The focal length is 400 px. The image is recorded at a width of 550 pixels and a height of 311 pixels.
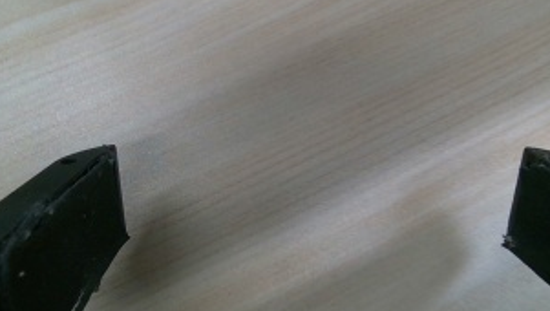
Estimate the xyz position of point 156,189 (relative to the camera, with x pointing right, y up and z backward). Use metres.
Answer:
(-0.032, -0.009, -0.109)

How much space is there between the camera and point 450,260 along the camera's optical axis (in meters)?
0.109

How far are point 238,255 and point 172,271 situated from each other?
0.017 meters

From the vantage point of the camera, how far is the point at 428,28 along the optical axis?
0.125 metres

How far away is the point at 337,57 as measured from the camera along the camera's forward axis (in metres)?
0.121

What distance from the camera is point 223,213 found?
108 mm

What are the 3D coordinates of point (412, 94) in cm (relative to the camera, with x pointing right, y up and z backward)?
(4.2, 1.9, -12.0)

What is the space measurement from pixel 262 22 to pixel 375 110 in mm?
44

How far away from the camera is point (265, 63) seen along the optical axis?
0.390 ft

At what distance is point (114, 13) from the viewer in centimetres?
11.9

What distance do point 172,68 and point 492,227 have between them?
0.338ft

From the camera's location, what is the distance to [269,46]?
12.0 centimetres

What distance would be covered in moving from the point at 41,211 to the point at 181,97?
60mm

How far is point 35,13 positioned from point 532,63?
157 millimetres

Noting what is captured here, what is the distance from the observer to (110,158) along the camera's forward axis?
80 millimetres

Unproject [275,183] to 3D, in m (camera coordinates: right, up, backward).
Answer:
(0.000, -0.008, -0.111)

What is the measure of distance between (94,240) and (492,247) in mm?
102

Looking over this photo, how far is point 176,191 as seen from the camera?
10.9 cm
